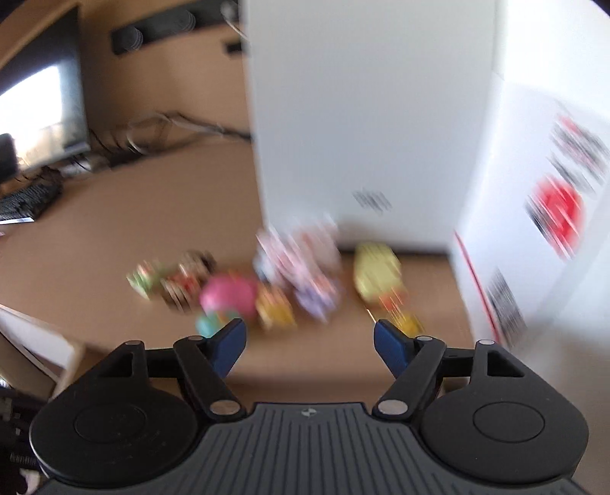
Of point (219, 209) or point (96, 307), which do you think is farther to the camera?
point (219, 209)

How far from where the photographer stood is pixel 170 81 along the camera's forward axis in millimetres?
537

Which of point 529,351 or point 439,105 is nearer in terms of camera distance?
point 529,351

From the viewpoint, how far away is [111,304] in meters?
0.260

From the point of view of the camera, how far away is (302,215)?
0.278 metres

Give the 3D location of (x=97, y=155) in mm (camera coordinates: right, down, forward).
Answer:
(-627, -291, 625)

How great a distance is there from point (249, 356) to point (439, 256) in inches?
9.12

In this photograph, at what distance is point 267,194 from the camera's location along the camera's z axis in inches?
10.41

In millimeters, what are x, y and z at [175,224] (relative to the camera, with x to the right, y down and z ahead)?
(-191, -43, 371)

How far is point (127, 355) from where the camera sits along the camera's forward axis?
0.233 feet

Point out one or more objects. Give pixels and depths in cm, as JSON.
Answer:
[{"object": "pale yellow oval toy", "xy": [376, 268], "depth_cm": 26.9}, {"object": "tall white computer case", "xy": [362, 114], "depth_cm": 20.7}]

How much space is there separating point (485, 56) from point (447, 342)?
0.841 ft

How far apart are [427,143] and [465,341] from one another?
0.607ft

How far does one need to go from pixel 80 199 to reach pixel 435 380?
0.677 m

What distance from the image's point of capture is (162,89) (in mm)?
550

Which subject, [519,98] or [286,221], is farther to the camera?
[286,221]

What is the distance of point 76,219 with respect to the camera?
15.57 inches

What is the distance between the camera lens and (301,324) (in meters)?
0.252
